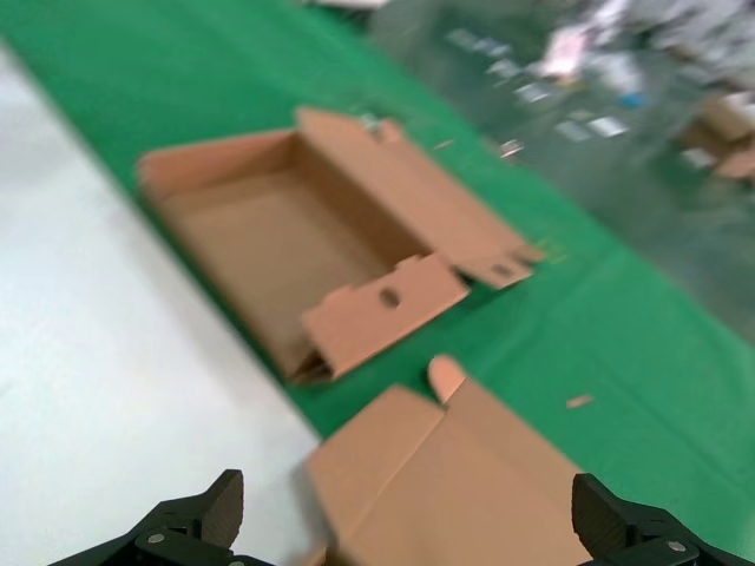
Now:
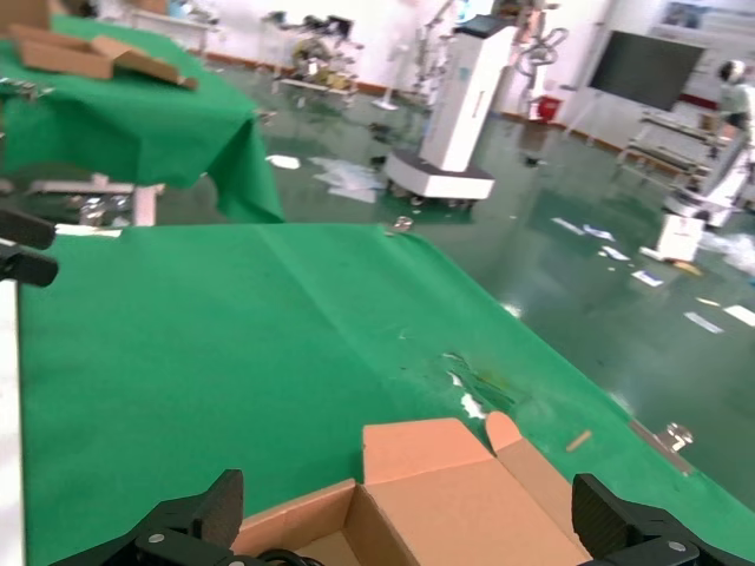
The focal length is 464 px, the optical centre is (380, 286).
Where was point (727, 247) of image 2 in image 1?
[605, 66]
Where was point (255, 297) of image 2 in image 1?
[191, 42]
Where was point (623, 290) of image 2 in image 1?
[509, 104]
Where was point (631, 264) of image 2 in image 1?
[518, 80]
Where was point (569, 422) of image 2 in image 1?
[438, 135]
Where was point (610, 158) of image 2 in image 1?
out of view
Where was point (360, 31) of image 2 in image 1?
out of view
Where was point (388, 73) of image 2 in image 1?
out of view
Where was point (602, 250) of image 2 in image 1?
[493, 66]
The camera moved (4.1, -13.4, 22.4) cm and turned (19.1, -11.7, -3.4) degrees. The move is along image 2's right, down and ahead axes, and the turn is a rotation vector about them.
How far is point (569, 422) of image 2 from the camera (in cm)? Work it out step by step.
Same point in image 1: (438, 135)
Lens distortion: small
Corrected for the turn = (438, 135) rotated by (-19.1, 11.7, 3.4) degrees = (538, 298)
Shift in y = 298 - 422 = -124 px
Pixels from centre = 298 - 286 = 12 px
Depth = (focal length × move down - pixels from centre × move ahead) / shift = (464 × (-13.4) - 12 × 22.4) / (-124) = (-6217.6 - 268.8) / (-124) = -6486.4 / (-124) = 52.3 cm
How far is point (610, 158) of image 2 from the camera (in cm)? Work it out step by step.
Same point in image 1: out of view, so can't triangulate
Depth by eye ≈ 555.5 cm
